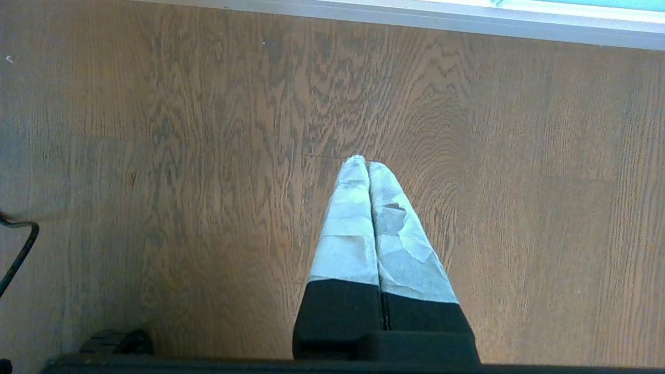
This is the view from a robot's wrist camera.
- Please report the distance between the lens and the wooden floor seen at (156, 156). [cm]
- ~56.5 cm
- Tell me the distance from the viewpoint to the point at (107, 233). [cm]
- ~57.4 cm
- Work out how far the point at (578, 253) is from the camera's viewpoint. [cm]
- ~60.1 cm
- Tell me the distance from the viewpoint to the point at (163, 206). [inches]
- ~22.5 in
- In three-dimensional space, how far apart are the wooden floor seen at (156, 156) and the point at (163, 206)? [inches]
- ~3.4 in
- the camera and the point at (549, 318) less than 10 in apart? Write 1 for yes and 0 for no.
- 0
